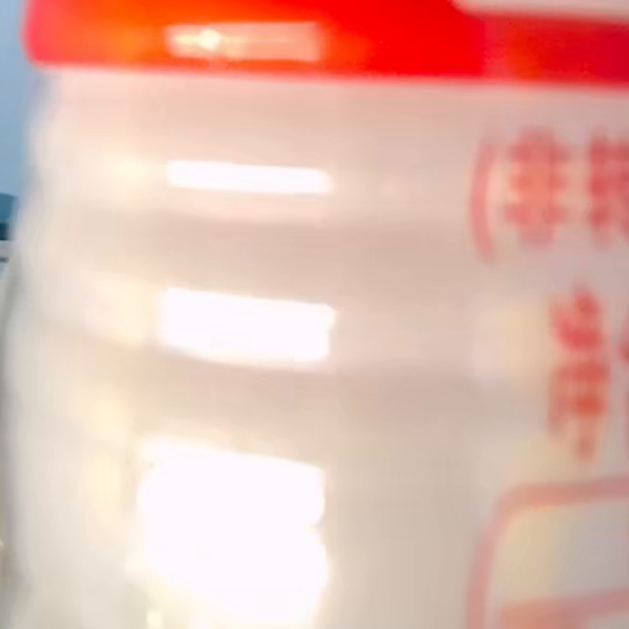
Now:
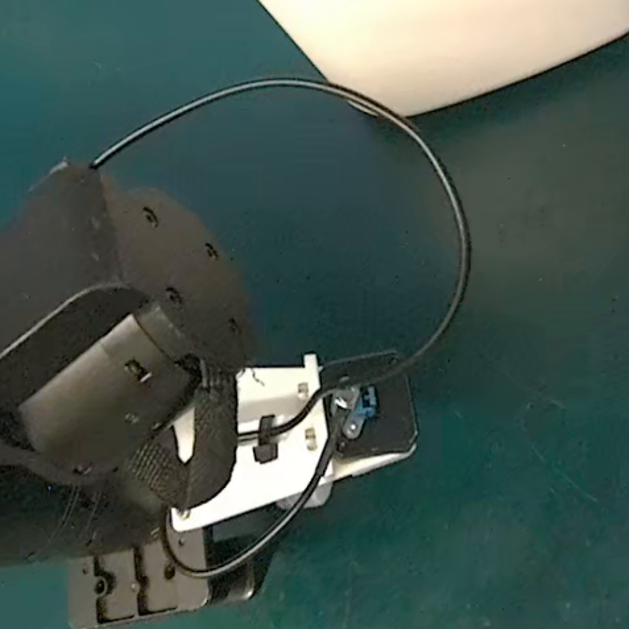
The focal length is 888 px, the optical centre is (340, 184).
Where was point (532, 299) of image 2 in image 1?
out of view
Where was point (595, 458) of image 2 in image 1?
out of view
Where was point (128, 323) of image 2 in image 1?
out of view
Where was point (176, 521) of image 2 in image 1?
out of view
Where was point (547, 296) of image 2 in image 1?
out of view
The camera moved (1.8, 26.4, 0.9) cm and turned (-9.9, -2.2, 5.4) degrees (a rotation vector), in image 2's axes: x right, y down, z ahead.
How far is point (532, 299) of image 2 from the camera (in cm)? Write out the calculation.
In image 1: out of view, so can't triangulate
Depth ≈ 41.1 cm
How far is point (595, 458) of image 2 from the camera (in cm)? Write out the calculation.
In image 1: out of view, so can't triangulate
Depth ≈ 36.9 cm
